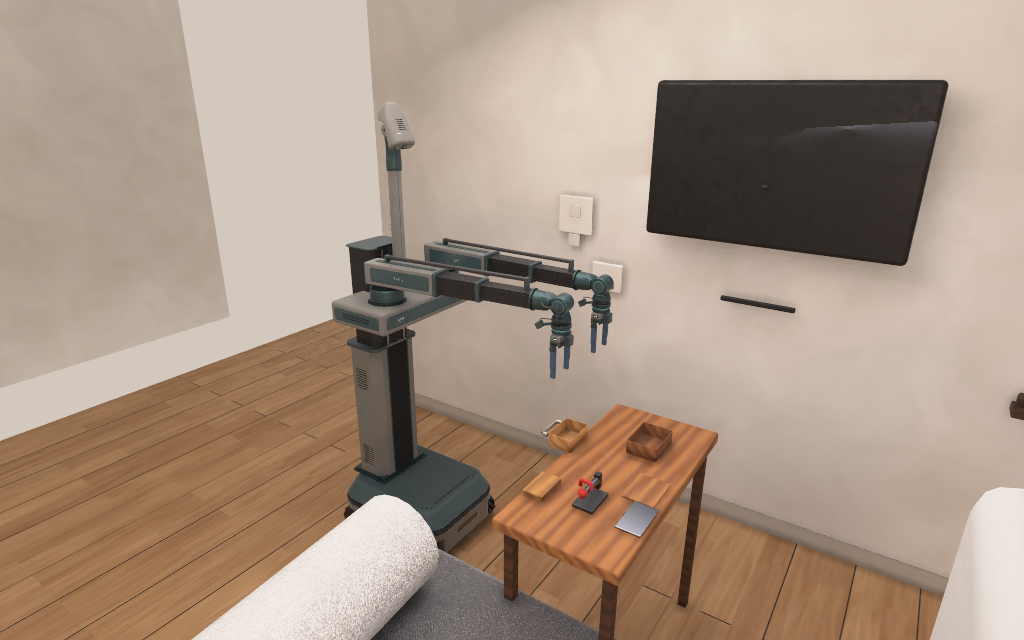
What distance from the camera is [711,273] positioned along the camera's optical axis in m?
2.71

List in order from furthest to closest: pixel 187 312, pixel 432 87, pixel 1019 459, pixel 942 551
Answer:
pixel 187 312, pixel 432 87, pixel 942 551, pixel 1019 459

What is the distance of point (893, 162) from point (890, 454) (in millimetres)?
1165

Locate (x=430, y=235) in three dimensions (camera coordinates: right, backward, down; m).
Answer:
(-0.465, -3.557, -0.482)

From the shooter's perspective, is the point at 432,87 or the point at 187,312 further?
the point at 187,312

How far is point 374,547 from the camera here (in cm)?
170.7

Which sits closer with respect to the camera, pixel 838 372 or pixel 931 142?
pixel 931 142

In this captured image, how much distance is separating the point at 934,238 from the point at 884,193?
260mm

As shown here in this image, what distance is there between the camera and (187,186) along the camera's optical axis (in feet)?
16.54

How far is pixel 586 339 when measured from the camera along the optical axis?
3167 mm

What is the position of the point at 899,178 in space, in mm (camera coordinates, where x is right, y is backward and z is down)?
(1324, -2131, -483)

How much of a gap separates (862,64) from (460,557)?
2490 mm

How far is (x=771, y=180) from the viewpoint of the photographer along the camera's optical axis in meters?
2.36

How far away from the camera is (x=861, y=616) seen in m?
2.45

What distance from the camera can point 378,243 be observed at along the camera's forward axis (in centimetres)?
257.5

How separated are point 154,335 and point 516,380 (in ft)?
10.89

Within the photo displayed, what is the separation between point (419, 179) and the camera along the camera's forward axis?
3.48 m

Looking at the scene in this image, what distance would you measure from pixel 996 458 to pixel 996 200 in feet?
3.12

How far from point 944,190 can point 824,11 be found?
2.475 ft

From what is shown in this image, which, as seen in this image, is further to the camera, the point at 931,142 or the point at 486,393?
the point at 486,393

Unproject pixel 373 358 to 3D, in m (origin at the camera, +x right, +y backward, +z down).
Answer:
(-0.586, -2.638, 0.163)

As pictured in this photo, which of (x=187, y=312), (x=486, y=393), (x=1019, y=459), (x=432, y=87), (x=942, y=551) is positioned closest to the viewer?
(x=1019, y=459)

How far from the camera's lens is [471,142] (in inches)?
126.51
